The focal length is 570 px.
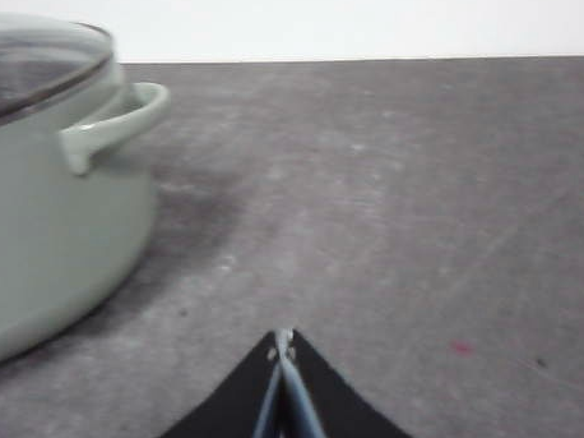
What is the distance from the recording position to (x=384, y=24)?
726mm

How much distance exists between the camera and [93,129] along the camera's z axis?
0.277m

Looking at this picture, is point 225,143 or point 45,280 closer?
point 45,280

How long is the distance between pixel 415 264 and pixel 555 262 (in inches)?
3.25

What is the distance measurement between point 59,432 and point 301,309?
14.1 centimetres

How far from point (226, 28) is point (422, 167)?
16.36 inches

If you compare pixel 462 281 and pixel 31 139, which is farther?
pixel 462 281

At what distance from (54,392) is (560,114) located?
0.486 metres

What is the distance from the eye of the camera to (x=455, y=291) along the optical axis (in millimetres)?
335

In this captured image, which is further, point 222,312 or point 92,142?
point 222,312

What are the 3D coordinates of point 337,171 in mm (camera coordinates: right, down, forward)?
(38, -40, 484)

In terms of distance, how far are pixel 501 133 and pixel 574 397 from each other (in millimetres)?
305

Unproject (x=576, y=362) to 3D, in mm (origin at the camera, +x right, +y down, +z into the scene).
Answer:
(139, 70, 282)

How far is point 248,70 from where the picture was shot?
751 millimetres

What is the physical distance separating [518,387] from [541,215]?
6.43 inches

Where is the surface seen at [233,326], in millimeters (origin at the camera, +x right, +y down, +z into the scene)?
(-33, 61, 326)

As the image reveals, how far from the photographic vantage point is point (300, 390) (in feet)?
0.324

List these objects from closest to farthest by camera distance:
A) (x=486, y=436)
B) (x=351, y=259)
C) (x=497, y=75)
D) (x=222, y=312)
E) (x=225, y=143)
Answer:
(x=486, y=436) → (x=222, y=312) → (x=351, y=259) → (x=225, y=143) → (x=497, y=75)

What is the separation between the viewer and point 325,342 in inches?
12.14

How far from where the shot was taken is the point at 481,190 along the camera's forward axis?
435 millimetres

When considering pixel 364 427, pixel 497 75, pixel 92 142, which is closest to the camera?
pixel 364 427

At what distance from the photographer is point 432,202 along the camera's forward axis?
0.426 meters

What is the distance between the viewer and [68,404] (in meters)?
0.285
